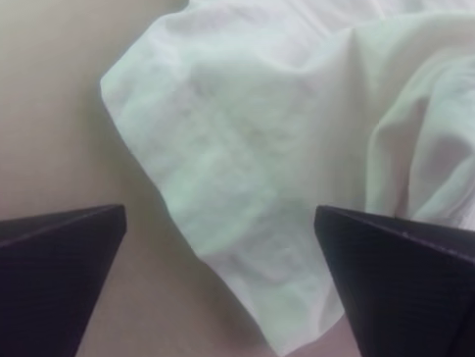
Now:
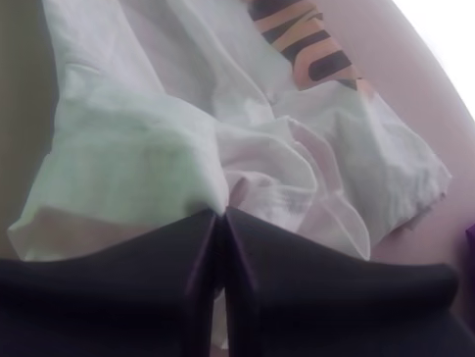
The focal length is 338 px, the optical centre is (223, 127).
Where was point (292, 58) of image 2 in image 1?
out of view
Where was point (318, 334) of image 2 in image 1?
on the gripper
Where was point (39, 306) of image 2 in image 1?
on the gripper
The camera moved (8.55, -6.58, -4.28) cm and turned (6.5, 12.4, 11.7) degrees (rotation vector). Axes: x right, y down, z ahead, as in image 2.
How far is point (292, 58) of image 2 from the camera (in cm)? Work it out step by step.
Match in image 1: out of view, so can't triangulate
Depth ≈ 29.4 cm
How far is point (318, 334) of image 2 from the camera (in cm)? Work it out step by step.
Match in image 1: it moves with the camera, so can't triangulate
Depth ≈ 3.7 cm
